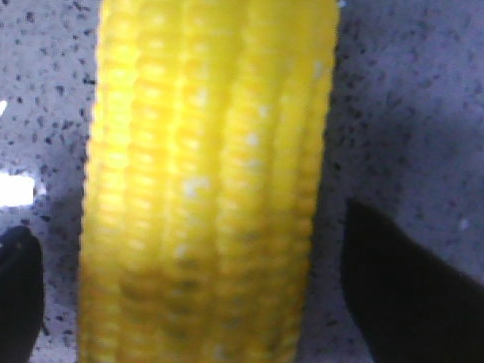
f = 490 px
Input: What tool-frame translation puts the tip on the corn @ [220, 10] (cm)?
Output: Right 0.3 centimeters; up 6.0 centimeters; back 1.3 centimeters
